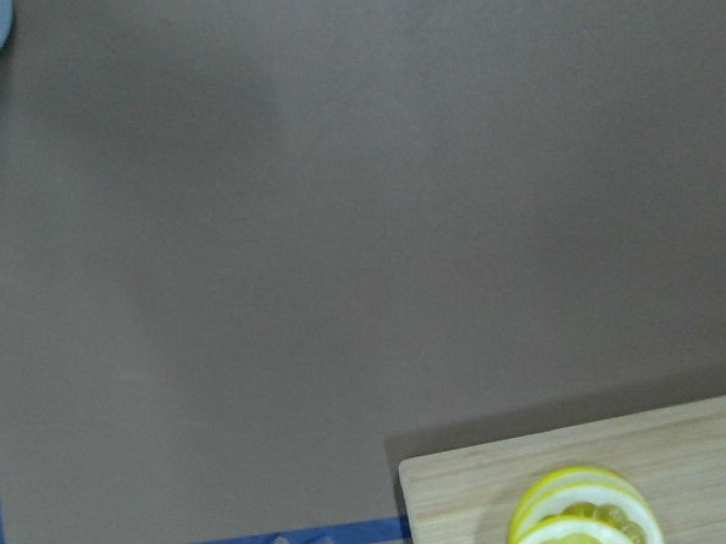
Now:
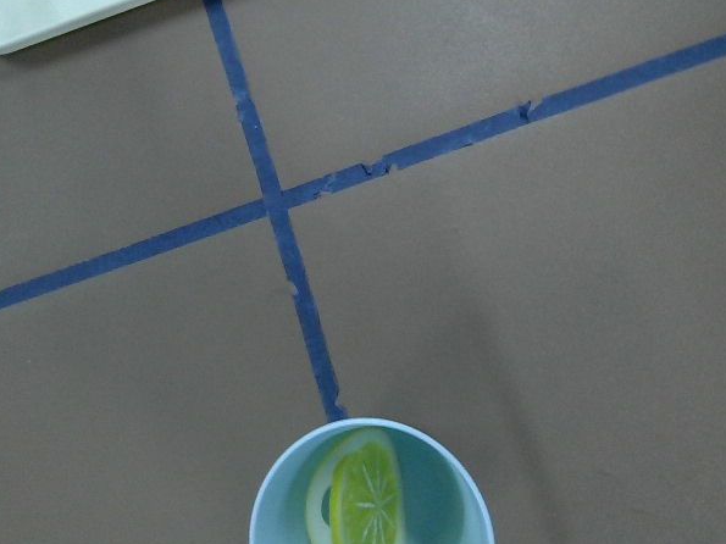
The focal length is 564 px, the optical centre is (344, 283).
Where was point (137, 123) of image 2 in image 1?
out of view
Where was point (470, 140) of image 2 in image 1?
out of view
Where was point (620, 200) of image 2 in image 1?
out of view
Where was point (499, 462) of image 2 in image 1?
out of view
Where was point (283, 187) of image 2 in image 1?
out of view
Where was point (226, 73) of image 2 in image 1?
out of view
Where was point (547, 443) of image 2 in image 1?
out of view
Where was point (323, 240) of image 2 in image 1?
out of view
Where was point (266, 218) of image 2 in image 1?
out of view
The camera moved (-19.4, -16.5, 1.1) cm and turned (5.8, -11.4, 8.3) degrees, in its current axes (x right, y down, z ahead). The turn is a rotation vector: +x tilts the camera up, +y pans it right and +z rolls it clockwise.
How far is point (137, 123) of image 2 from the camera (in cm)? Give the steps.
In image 1: out of view, so can't triangulate
Estimated depth ≈ 29.9 cm
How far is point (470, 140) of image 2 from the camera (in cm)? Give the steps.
In image 1: out of view, so can't triangulate
Estimated depth ≈ 27.0 cm
